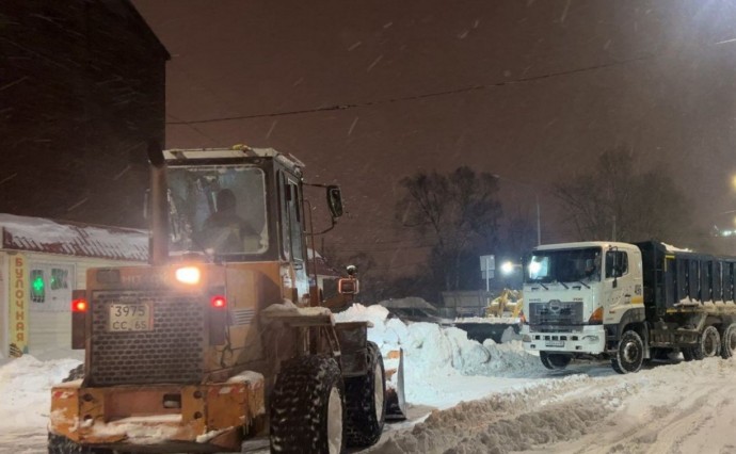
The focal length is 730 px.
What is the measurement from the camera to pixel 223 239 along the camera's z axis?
6.99 meters

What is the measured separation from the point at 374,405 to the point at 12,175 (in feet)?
63.1

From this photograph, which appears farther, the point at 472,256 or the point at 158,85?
the point at 472,256

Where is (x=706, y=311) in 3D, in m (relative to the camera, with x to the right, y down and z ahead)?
(8.48, 2.12, 18.20)

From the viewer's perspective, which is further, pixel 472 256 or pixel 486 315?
pixel 472 256

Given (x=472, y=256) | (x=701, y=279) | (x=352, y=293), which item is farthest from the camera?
(x=472, y=256)

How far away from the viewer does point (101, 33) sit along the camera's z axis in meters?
27.2

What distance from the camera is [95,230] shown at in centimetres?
2058

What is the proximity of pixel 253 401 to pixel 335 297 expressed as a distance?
3.06 metres

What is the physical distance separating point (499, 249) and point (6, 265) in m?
54.4

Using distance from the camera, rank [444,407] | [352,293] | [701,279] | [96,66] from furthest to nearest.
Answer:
[96,66] > [701,279] > [444,407] > [352,293]

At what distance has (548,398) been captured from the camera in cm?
1134

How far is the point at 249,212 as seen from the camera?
7059 millimetres

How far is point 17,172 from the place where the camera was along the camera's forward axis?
2362cm

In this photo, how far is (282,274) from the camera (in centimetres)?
686

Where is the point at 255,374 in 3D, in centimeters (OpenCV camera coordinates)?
(-94, 123, 607)

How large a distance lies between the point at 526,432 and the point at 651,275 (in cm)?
1028

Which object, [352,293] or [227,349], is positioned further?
[352,293]

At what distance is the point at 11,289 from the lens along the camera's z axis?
57.1 ft

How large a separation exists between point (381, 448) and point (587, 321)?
8991mm

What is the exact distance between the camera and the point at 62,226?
19.2 m

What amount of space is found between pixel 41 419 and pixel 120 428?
5613 millimetres

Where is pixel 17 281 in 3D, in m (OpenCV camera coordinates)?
(-8.45, 1.32, 17.53)
